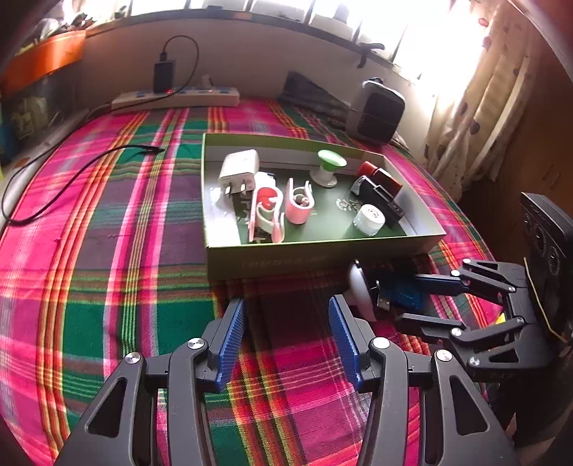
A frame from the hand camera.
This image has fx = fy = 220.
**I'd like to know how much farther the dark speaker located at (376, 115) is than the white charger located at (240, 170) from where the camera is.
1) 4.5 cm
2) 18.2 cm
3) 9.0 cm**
2

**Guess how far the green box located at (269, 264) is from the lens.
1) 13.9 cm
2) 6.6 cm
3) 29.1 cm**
1

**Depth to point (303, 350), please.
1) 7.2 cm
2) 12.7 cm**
2

